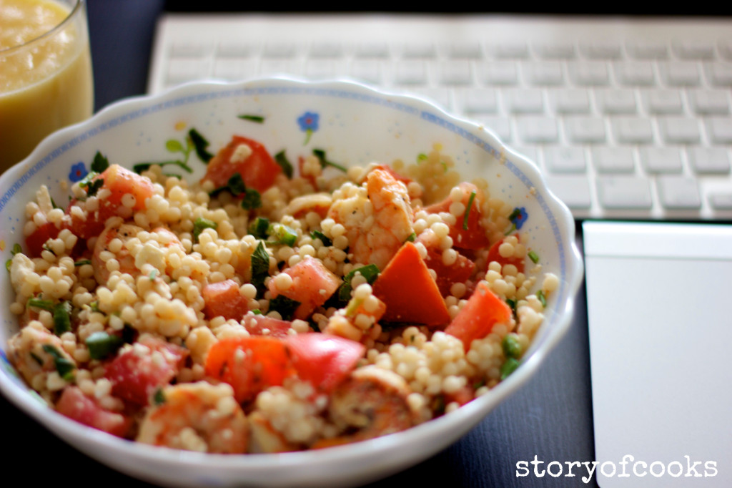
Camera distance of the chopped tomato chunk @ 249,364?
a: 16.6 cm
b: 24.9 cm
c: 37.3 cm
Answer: b
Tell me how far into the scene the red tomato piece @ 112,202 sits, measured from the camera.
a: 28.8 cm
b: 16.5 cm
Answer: a
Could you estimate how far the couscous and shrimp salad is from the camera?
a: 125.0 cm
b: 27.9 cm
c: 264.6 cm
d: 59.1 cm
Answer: b
